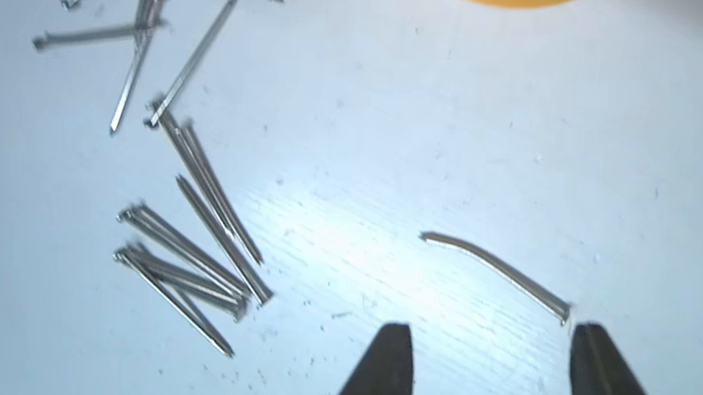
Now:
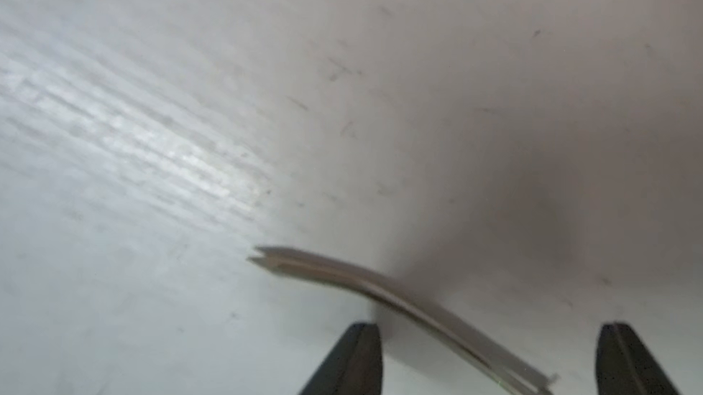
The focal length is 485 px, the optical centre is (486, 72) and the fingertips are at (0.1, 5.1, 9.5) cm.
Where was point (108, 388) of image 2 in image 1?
[378, 300]
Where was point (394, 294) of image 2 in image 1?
[481, 253]
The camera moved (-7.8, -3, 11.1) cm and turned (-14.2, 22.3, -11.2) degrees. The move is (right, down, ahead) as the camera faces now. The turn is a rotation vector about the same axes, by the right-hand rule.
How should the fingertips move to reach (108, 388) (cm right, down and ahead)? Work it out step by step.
Match in image 1: (378, 300)
Lens distortion: small
Without the rotation = (378, 300) rotated by (14.2, -22.3, 11.2) degrees = (130, 148)
Disparity in y = 148 - 388 = -240 px
Pixels from centre = 148 - 72 = 76 px
Depth = (focal length × move down - pixels from centre × move ahead) / disparity = (485 × (-3) - 76 × 11.1) / (-240) = (-1455 - 843.6) / (-240) = -2298.6 / (-240) = 9.6 cm
Right of the camera ≈ -7.5 cm
Down from the camera ≈ 5.8 cm
From the fingertips = (right, down, depth) - fingertips = (-7.5, 5.8, 9.6) - (0.1, 5.1, 9.5) = (-7.6, 0.7, 0.1) cm
Would closing now pinch that exact spot? no
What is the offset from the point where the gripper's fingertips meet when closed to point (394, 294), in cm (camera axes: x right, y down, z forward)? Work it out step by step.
Match in image 1: (481, 253)
Lens distortion: small
Without the rotation = (481, 253) rotated by (14.2, -22.3, 11.2) degrees = (262, 111)
Disparity in y = 111 - 294 = -183 px
Pixels from centre = 111 - 72 = 39 px
Depth = (focal length × move down - pixels from centre × move ahead) / disparity = (485 × (-3) - 39 × 11.1) / (-183) = (-1455 - 432.9) / (-183) = -1887.9 / (-183) = 10.3 cm
Right of the camera ≈ -1.9 cm
Down from the camera ≈ 4.4 cm
From the fingertips = (right, down, depth) - fingertips = (-1.9, 4.4, 10.3) - (0.1, 5.1, 9.5) = (-2.0, -0.7, 0.8) cm
Would closing now pinch that exact spot? maybe
